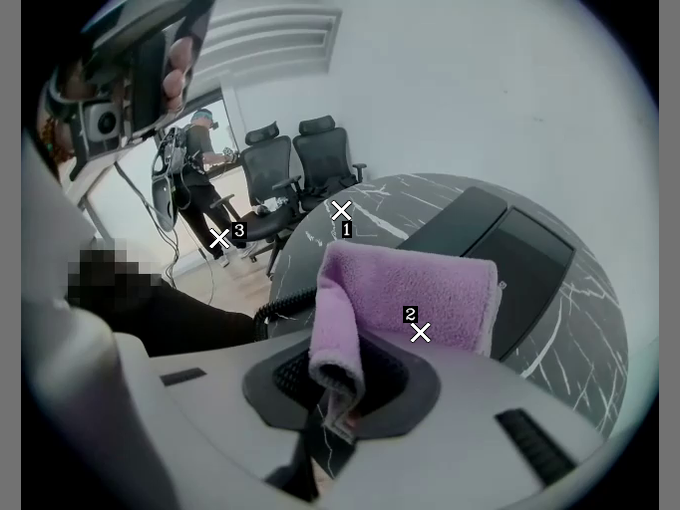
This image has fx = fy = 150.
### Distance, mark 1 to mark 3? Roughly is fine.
201 centimetres

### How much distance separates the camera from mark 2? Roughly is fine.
9 centimetres

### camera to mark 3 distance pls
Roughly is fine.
159 centimetres

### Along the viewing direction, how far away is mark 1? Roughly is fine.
34 centimetres

